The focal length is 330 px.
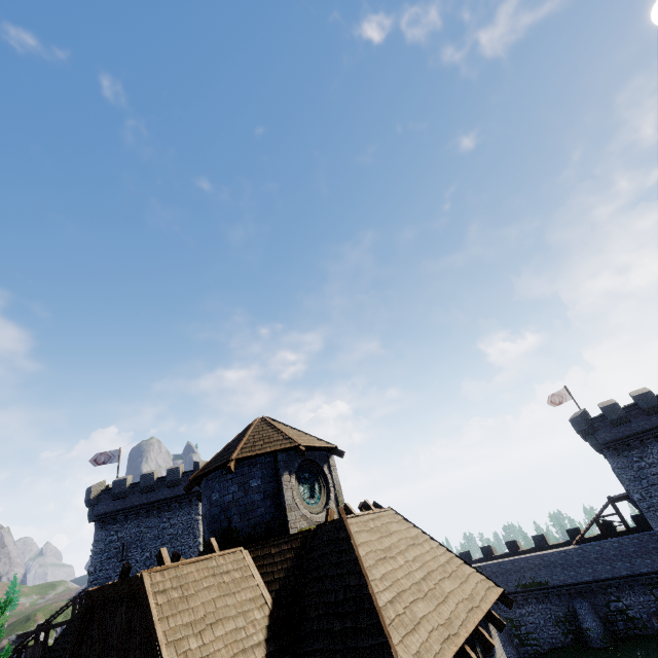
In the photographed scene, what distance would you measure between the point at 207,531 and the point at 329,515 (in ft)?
15.4

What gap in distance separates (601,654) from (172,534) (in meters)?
38.4

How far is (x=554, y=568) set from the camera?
31.6 meters

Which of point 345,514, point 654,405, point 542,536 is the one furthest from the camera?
point 542,536

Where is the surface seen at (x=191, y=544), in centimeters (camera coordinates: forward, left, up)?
(3170, 1323, -2076)

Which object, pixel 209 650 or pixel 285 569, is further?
pixel 285 569

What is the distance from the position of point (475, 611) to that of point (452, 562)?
5.54 ft

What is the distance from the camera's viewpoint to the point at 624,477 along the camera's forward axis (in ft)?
93.1

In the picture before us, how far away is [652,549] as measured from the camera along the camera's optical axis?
92.6ft

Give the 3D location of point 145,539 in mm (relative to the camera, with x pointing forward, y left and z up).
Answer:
(31562, 17606, -20170)

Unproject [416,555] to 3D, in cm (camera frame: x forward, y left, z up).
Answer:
(1030, -275, -710)

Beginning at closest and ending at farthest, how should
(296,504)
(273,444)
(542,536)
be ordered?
(296,504) → (273,444) → (542,536)

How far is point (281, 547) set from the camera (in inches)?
404

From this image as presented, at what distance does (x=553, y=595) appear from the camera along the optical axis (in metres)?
31.5

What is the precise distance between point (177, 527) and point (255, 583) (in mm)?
29066

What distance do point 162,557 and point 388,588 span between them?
592 centimetres

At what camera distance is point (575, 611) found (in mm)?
30188

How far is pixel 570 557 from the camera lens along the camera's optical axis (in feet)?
102

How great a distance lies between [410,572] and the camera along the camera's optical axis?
939 cm

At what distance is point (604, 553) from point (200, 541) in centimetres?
3751

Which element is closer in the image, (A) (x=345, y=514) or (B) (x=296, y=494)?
(A) (x=345, y=514)

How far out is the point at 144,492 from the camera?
33.0 metres

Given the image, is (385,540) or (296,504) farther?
(296,504)
